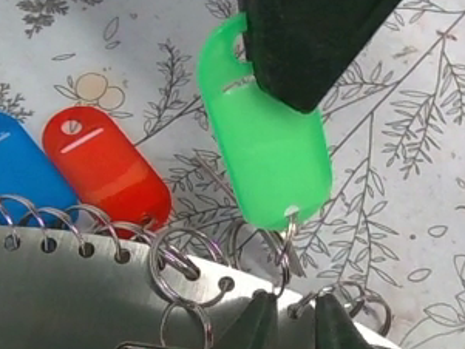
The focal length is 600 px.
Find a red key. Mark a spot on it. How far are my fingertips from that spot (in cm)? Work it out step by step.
Where the fingertips would meet: pixel (292, 307), depth ≈ 14.9 cm
Red key: pixel (96, 158), depth ≈ 17.8 cm
Ahead = object depth - fingertip depth = 17.8 - 14.9 = 2.9 cm
Right of the fingertips ≈ -5.9 cm
Down from the fingertips ≈ -4.0 cm
Straight-line distance = √(ahead² + right² + down²) = √(2.9² + (-5.9)² + (-4.0)²) = 7.7 cm
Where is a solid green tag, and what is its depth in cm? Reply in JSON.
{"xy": [271, 145], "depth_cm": 12.1}
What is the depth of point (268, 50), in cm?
10.5
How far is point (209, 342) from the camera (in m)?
0.155
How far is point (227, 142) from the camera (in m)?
0.118
